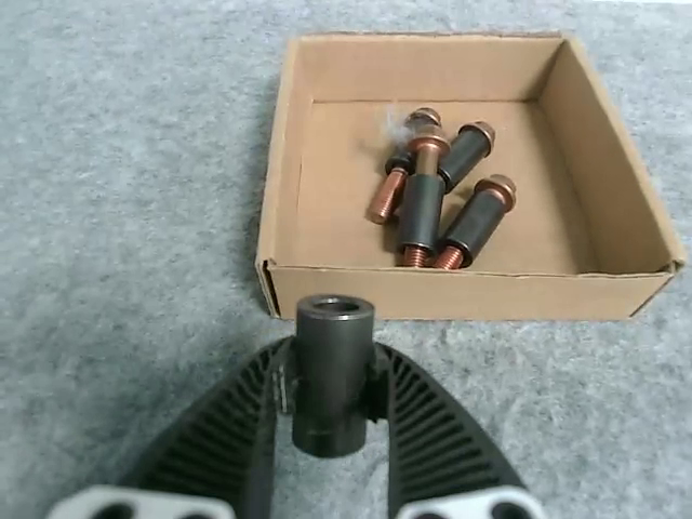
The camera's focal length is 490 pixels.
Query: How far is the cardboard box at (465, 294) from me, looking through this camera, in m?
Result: approximately 0.190m
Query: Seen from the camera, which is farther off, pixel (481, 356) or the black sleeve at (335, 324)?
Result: pixel (481, 356)
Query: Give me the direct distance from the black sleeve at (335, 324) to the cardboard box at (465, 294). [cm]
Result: approximately 9.3cm
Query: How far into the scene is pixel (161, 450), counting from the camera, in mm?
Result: approximately 81mm
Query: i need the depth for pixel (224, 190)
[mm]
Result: approximately 252mm
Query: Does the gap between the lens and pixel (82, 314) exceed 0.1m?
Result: yes
